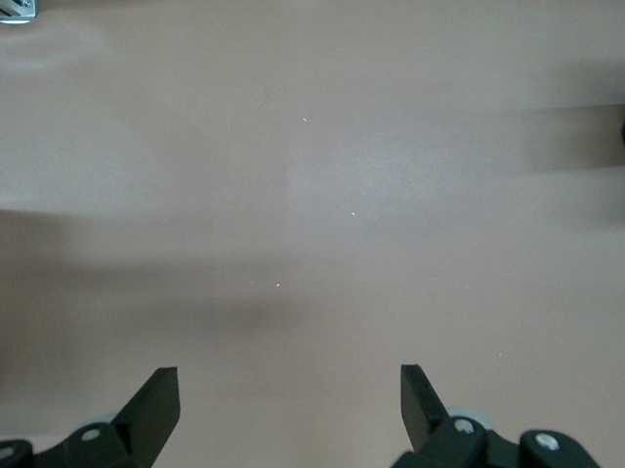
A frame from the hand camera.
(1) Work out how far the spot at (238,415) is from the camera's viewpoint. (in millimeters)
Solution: 651 mm
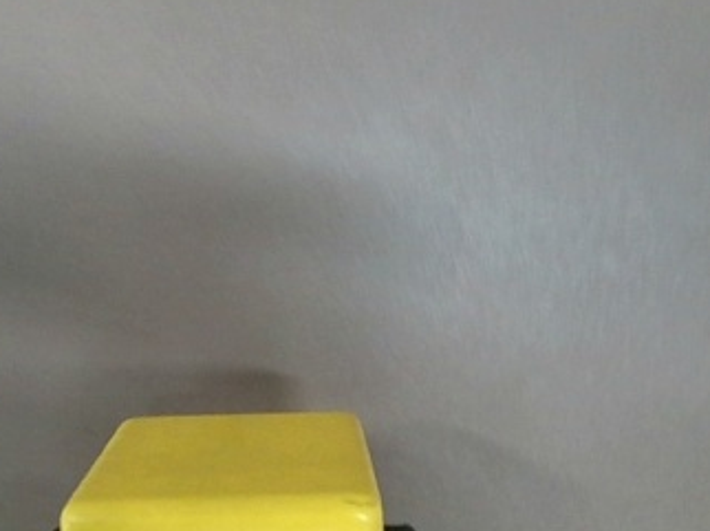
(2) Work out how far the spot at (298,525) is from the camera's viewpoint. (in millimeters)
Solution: 132 mm
